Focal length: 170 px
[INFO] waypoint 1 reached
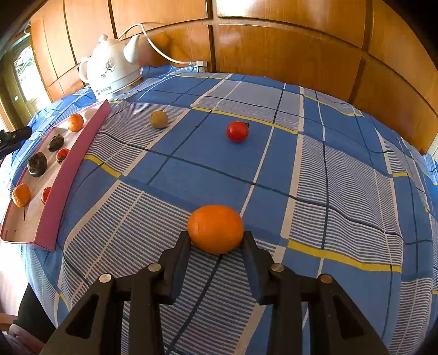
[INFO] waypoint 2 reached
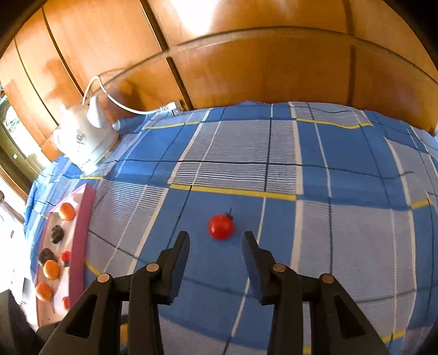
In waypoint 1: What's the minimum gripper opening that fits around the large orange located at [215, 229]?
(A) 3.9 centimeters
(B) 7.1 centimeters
(A)
